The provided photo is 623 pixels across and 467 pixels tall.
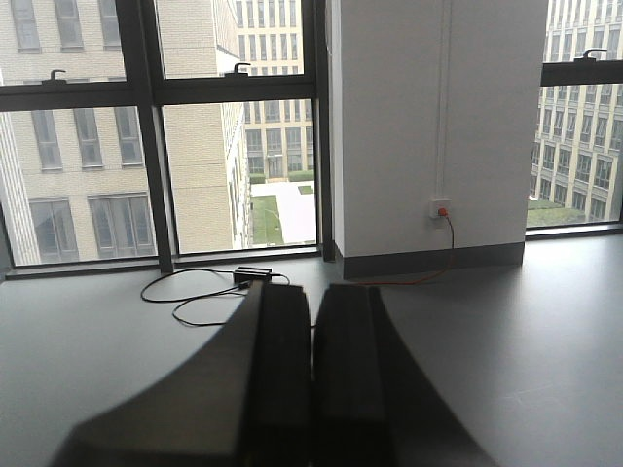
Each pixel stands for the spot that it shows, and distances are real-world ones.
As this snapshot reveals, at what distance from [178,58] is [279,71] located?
0.461 m

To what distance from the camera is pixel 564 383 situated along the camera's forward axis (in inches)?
57.20

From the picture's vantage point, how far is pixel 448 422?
75 millimetres

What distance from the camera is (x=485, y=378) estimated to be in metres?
1.488

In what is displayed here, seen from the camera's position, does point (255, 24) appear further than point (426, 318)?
Yes

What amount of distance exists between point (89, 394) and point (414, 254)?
1.409 m

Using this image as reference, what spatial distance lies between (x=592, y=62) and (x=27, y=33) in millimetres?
2624

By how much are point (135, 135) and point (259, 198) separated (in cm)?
64.9

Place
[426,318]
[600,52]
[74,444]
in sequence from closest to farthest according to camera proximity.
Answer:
[74,444] < [426,318] < [600,52]

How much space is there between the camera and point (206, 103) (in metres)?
2.245

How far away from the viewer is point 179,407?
2.73 inches

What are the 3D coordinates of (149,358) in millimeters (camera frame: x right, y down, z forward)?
(-537, 504, 1658)

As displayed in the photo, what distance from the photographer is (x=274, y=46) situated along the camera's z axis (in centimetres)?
221.1

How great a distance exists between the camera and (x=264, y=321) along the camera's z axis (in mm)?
96

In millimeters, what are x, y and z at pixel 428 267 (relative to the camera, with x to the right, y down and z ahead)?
(566, 254, 2221)

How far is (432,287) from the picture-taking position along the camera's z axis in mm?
2071

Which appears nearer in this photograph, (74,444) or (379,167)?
(74,444)

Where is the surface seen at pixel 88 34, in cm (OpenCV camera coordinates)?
(-96.0, -78.3, 213.1)

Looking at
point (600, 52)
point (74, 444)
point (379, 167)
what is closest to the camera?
point (74, 444)

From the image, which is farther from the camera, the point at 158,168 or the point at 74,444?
the point at 158,168

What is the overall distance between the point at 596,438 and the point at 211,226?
1.752m

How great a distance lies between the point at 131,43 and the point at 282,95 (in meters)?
0.691

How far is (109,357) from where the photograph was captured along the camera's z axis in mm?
1673
